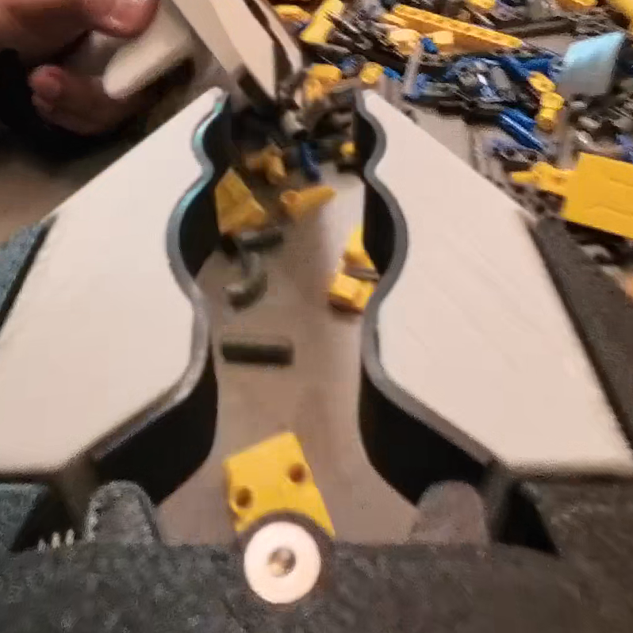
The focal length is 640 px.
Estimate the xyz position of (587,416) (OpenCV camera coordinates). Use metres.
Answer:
(0.029, 0.009, 0.074)

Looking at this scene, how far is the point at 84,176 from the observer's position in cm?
28.5

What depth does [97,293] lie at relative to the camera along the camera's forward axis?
8.4cm

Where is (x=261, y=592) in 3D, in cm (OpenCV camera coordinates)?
(-0.5, 2.0, 5.8)

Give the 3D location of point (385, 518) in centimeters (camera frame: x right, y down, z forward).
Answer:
(1.8, 5.0, 19.3)

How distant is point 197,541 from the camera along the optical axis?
19.6 cm

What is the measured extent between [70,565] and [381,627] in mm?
25

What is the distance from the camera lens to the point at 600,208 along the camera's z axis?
8.60 inches

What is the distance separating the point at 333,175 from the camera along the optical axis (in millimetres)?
265

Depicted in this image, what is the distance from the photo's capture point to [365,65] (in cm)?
29.7

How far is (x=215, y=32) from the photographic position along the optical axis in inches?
7.08

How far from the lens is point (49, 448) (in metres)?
0.069

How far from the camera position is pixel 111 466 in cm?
6.9

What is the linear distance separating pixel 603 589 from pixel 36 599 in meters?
0.045
